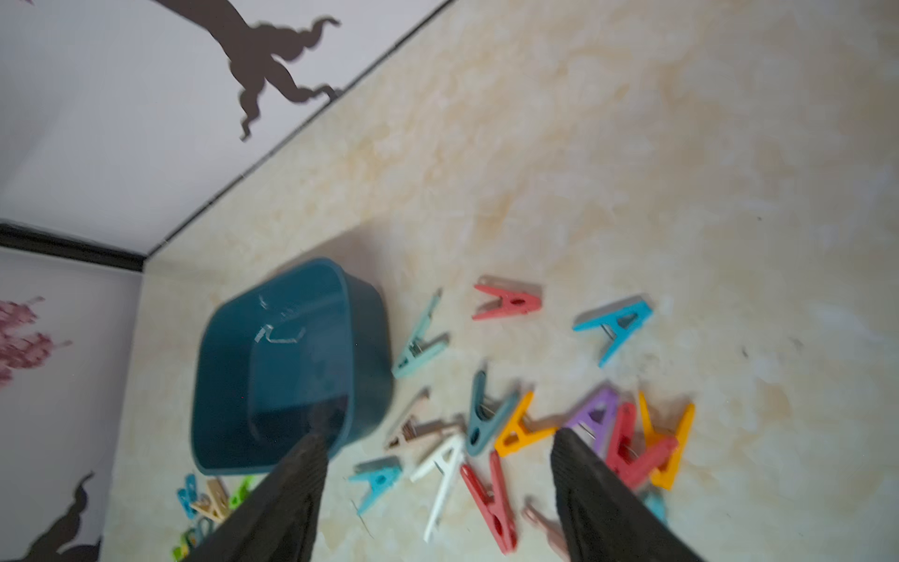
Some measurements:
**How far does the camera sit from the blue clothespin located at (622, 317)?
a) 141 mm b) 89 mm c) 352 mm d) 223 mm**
d)

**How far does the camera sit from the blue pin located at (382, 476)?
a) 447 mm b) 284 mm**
b)

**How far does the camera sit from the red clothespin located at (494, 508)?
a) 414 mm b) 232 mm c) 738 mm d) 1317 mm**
b)

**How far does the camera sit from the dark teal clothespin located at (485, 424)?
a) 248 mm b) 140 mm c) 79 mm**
a)

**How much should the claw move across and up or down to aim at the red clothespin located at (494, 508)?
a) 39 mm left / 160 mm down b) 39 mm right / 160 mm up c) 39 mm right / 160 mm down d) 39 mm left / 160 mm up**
c)

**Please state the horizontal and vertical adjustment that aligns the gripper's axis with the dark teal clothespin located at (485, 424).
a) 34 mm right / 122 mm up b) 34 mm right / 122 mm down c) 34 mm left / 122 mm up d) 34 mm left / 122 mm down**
b)

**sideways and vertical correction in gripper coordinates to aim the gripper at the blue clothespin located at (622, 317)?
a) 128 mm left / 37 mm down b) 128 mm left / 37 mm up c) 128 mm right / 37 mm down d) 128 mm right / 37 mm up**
c)

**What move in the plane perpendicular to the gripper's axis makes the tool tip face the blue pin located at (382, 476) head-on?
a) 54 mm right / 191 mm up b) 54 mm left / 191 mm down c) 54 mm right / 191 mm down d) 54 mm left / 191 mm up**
b)

